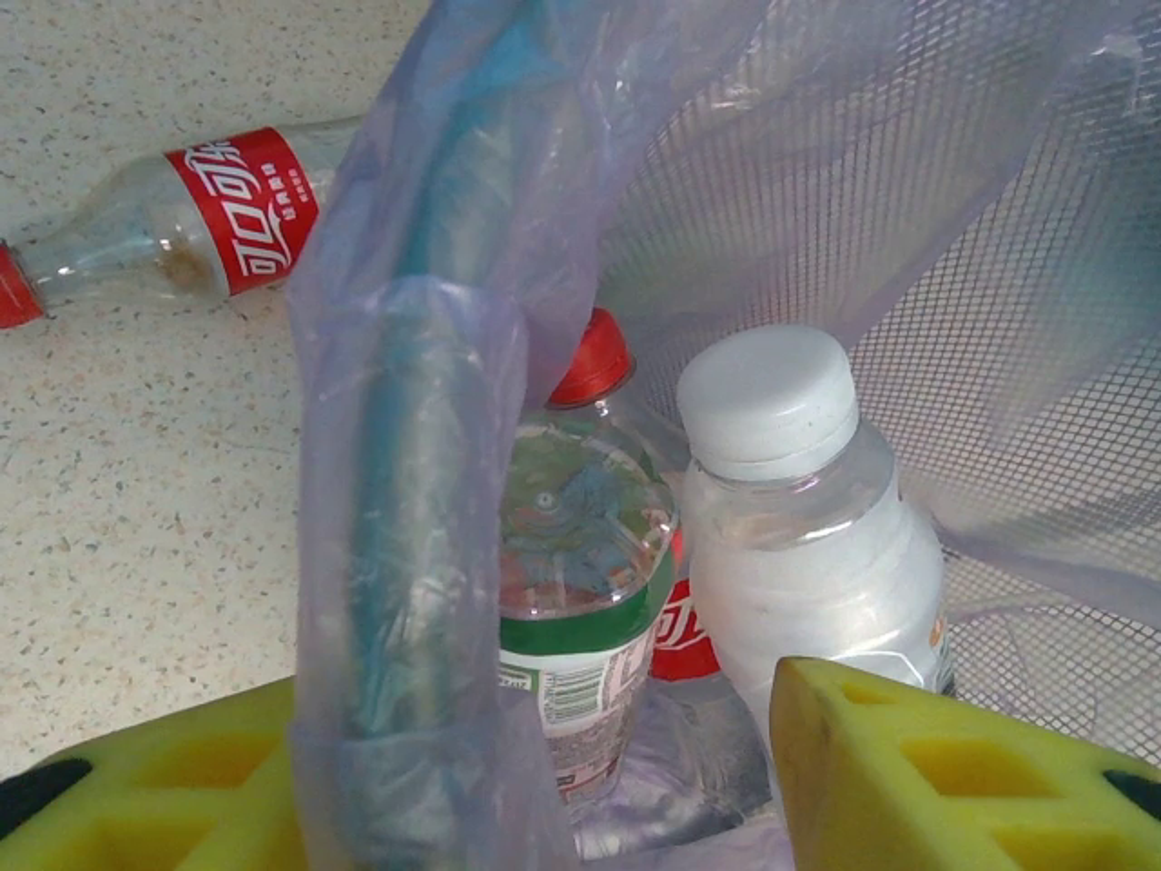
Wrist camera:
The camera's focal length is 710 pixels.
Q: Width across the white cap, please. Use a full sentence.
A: To grasp the white cap, the gripper must open about 3.9 centimetres.
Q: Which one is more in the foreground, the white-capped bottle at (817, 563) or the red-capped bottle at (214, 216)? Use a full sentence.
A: Comparing the white-capped bottle at (817, 563) with the red-capped bottle at (214, 216), the nearer to the camera is the white-capped bottle.
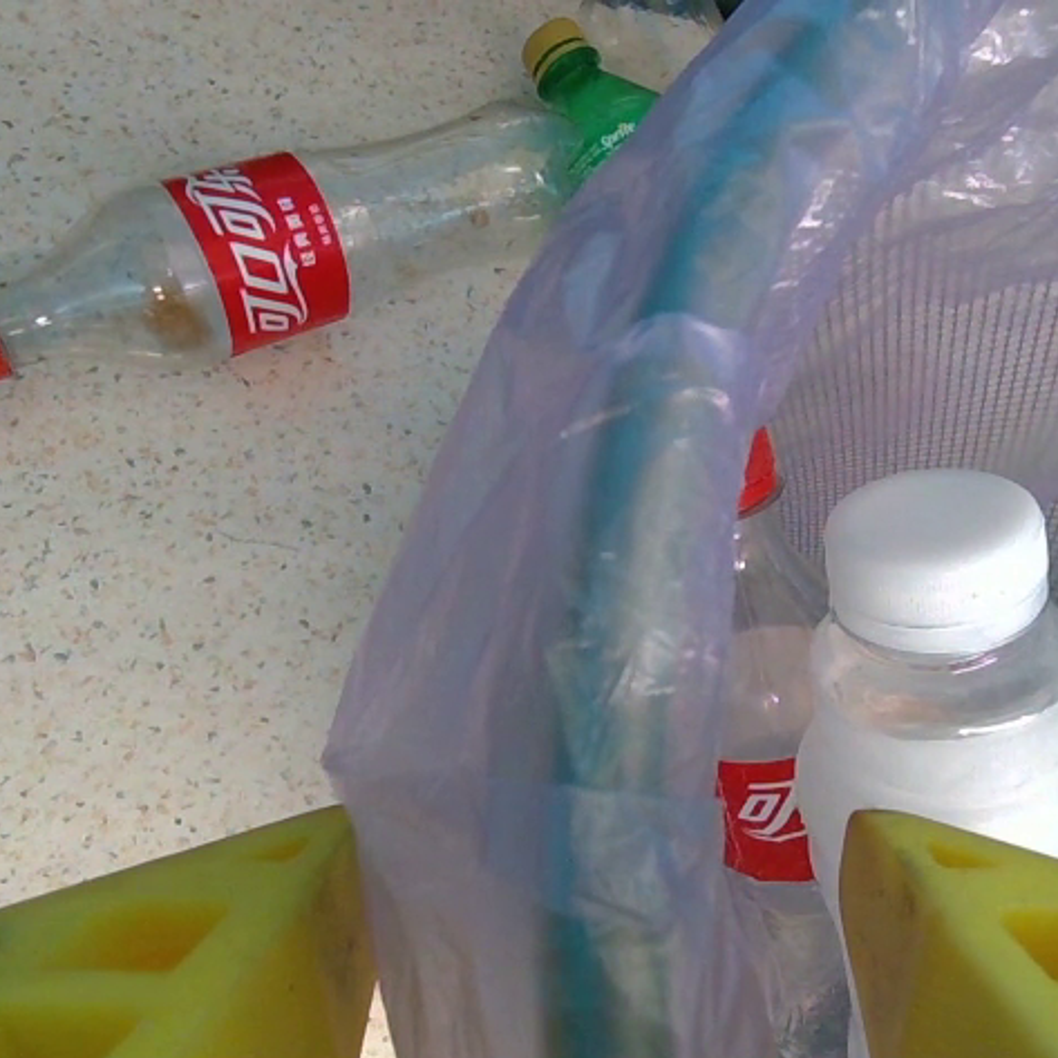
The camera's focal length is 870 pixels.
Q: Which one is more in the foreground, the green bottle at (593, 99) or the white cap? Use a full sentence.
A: Comparing the green bottle at (593, 99) with the white cap, the nearer to the camera is the white cap.
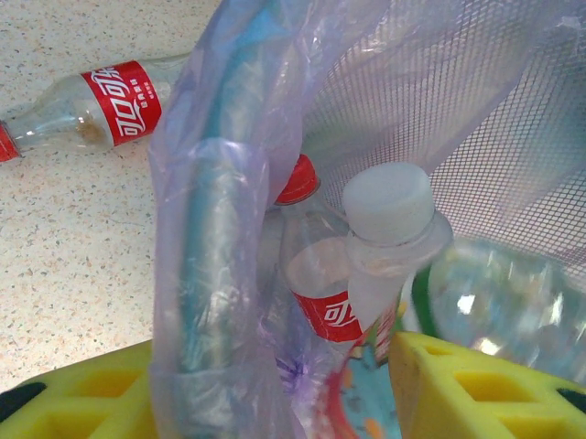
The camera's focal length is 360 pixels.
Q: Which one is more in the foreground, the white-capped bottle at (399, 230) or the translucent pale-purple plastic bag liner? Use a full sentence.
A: Comparing the white-capped bottle at (399, 230) with the translucent pale-purple plastic bag liner, the nearer to the camera is the translucent pale-purple plastic bag liner.
